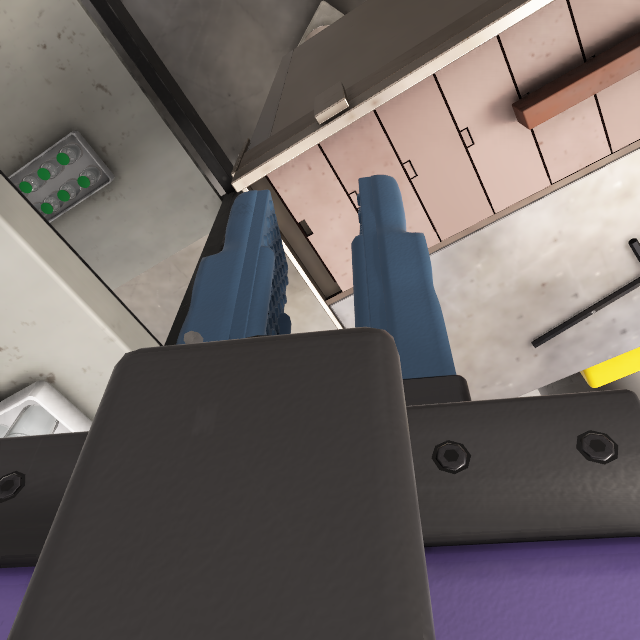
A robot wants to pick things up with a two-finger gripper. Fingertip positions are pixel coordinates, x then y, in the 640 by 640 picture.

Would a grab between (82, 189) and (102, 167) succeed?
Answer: Yes

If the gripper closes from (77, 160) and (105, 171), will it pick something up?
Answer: No

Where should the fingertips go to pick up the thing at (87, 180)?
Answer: [[81, 167], [99, 185]]

